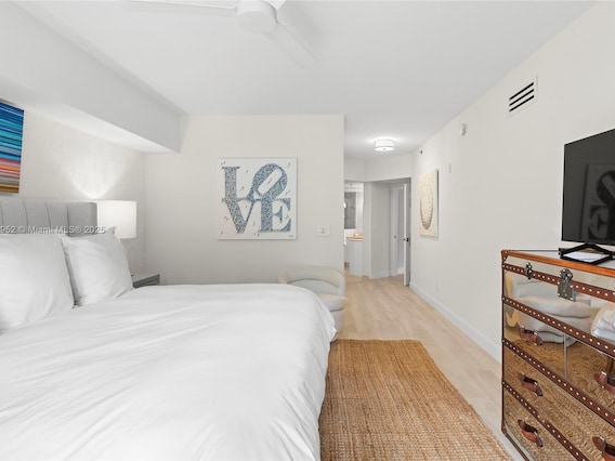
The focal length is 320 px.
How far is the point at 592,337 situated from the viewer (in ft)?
4.34

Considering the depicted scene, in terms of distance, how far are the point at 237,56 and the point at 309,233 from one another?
2.12 meters

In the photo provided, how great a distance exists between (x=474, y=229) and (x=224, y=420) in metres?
3.48

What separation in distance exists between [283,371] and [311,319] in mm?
676

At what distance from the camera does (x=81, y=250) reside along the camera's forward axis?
2.22 metres

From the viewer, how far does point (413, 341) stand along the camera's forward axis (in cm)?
347

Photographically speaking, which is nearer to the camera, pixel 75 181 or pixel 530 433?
pixel 530 433

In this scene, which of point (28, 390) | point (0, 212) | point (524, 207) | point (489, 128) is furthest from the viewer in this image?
point (489, 128)

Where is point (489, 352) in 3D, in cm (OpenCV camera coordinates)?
(180, 120, 313)

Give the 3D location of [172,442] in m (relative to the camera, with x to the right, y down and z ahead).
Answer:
(-0.34, 0.53, 0.81)

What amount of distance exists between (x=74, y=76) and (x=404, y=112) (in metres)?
3.29

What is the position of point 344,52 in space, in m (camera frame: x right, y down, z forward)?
(0.30, -1.40, 2.52)

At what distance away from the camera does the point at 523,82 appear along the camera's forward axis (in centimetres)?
270

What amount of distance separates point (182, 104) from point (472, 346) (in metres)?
4.14

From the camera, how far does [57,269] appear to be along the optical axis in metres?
1.92

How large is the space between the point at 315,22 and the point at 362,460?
106 inches

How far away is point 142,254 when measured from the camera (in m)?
4.13

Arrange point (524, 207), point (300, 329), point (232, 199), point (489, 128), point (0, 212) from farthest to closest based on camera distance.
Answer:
1. point (232, 199)
2. point (489, 128)
3. point (524, 207)
4. point (0, 212)
5. point (300, 329)

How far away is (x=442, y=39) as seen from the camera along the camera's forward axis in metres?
2.33

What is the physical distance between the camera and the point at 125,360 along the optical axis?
124cm

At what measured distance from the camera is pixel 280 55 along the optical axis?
260 cm

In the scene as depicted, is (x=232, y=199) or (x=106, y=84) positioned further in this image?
(x=232, y=199)

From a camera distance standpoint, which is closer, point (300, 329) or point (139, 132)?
point (300, 329)
